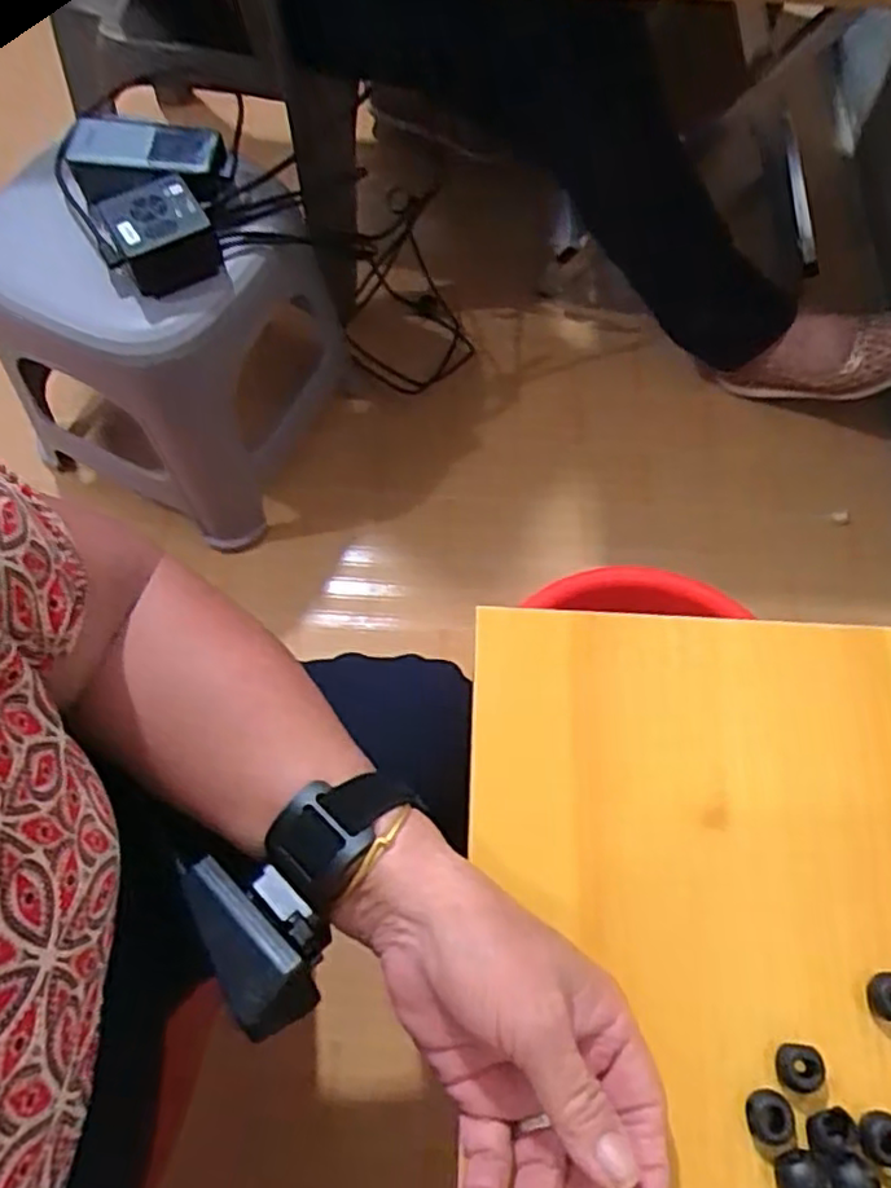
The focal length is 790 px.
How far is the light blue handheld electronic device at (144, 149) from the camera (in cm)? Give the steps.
Edge pixels: (69, 139), (225, 154)
True size ≈ 12.6 cm
Apparent size = √((225 − 69)² + (154 − 139)²) = 157 px
Distance = focal length × true size ÷ apparent size = 790 × 12.6 ÷ 157 = 63.4 cm
